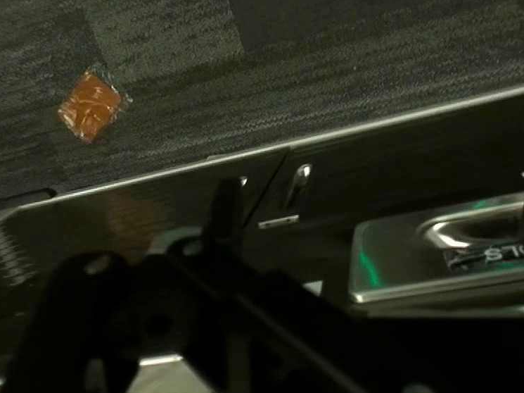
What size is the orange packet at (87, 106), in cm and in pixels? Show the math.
Actual size ≈ 10.4 cm
Edge pixels: (70, 93), (110, 123)
Apparent size = √((110 - 70)² + (123 - 93)²) = 50 px
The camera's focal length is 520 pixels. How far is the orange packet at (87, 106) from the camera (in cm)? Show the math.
Distance = focal length × actual size / apparent size = 520 × 10.4 / 50 = 108.2 cm
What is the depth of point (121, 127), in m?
1.13
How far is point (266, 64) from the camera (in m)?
1.04
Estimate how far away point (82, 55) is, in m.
1.08
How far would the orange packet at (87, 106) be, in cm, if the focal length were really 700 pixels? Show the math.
Distance = focal length × actual size / apparent size = 700 × 10.4 / 50 = 145.6 cm
